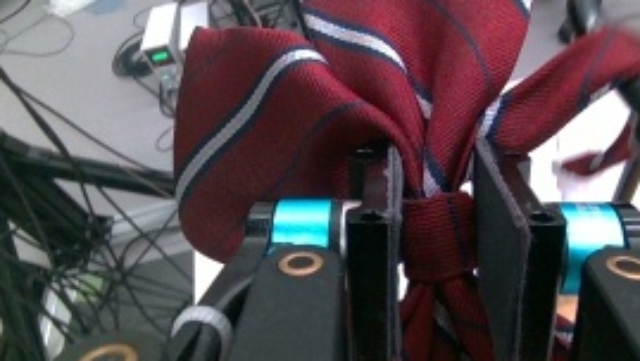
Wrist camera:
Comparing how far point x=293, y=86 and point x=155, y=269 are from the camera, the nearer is point x=293, y=86.
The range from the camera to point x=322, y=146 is 0.109 m.
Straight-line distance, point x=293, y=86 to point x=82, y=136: 1.584 m.
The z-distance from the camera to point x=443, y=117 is 0.104 m.
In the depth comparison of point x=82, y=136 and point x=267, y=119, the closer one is point x=267, y=119.
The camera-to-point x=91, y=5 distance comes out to 1.985 m.
